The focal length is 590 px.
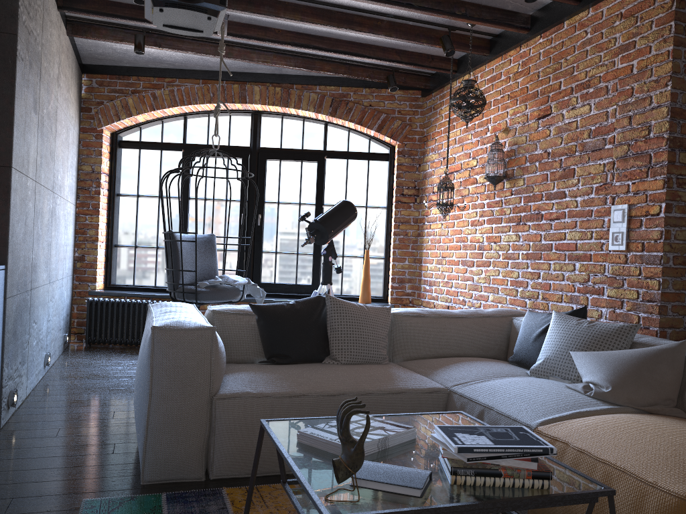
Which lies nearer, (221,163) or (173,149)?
(173,149)

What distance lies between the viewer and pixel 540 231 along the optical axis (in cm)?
404

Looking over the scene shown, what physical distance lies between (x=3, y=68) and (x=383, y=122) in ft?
11.6

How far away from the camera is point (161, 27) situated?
10.6 ft

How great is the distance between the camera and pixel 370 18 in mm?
4339

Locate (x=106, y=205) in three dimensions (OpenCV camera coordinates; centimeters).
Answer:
(-239, -56, 599)

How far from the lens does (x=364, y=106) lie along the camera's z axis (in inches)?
230

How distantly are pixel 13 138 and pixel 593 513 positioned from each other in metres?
3.07

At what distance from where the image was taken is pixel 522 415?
2.35 meters

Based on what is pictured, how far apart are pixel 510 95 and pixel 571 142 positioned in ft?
2.78

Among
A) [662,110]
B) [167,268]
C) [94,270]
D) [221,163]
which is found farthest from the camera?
[221,163]

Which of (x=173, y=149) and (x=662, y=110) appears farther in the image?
(x=173, y=149)

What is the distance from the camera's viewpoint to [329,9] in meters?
4.25

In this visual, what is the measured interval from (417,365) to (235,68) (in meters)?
3.70

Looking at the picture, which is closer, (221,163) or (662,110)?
(662,110)

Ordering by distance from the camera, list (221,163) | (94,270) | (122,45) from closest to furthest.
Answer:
1. (122,45)
2. (94,270)
3. (221,163)

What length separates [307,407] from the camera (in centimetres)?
259

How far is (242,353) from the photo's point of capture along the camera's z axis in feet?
10.5

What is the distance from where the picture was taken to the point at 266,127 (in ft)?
143

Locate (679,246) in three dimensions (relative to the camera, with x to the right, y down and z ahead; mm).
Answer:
(1760, -74, 3105)

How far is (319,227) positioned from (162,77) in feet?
7.76

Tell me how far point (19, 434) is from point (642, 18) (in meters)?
3.96

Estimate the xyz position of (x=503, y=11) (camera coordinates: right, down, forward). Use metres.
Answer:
(1.11, -1.72, 4.10)
